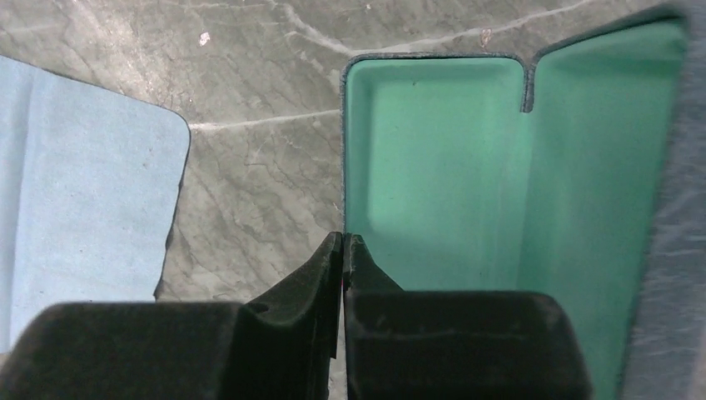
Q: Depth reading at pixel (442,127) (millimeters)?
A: 146 mm.
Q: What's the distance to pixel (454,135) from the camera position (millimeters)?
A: 146 mm.
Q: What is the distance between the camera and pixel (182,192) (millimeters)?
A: 157 mm.
